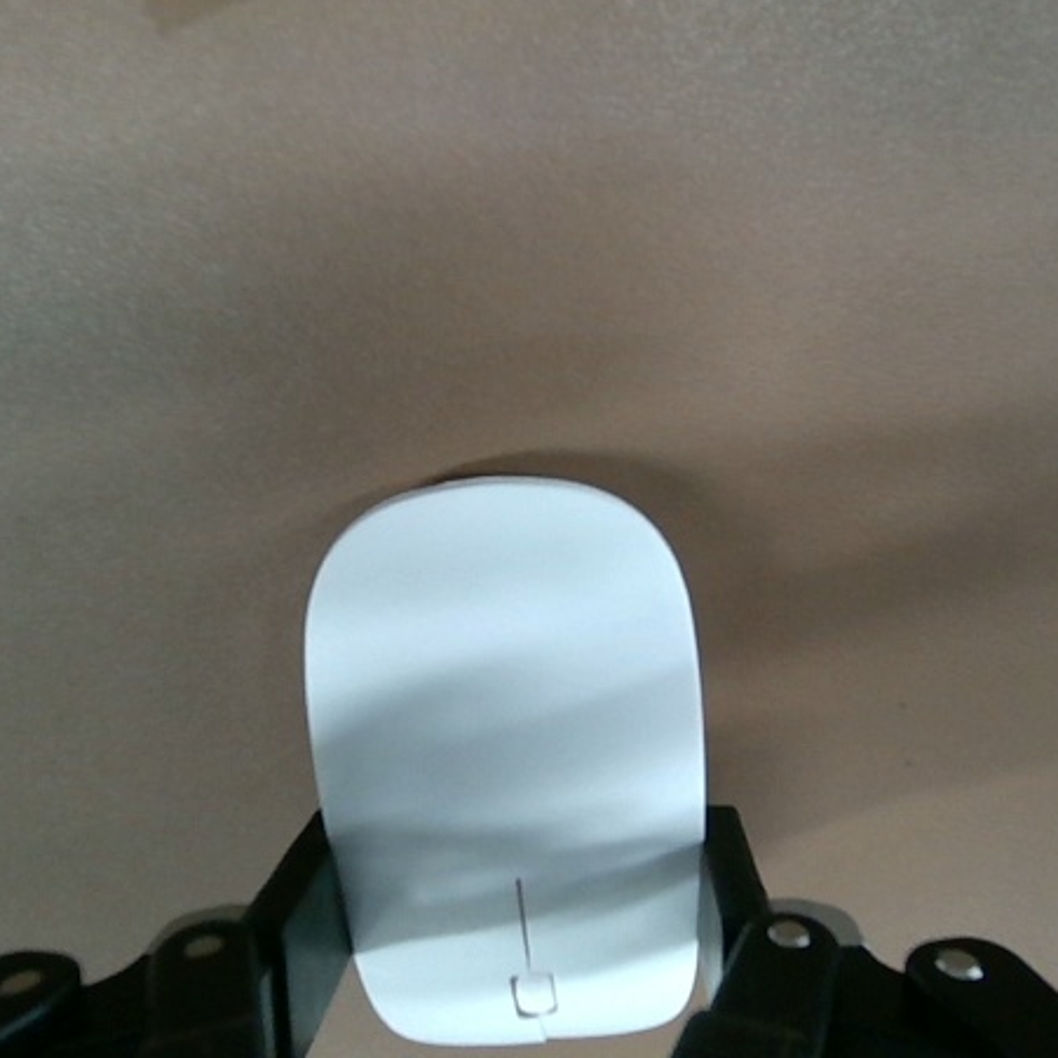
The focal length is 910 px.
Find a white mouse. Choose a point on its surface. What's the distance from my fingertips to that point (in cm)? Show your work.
Where the fingertips would meet: pixel (527, 848), depth ≈ 16.4 cm
White mouse: pixel (507, 688), depth ≈ 13.8 cm
Forward = object depth - fingertip depth = 13.8 - 16.4 = -2.6 cm
Right of the fingertips ≈ -0.1 cm
Down from the fingertips ≈ -3.5 cm
Total distance = √(forward² + right² + down²) = √((-2.6)² + (-0.1)² + (-3.5)²) = 4.4 cm
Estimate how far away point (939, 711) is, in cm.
16.2
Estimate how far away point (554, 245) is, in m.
0.129
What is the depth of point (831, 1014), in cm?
10.2
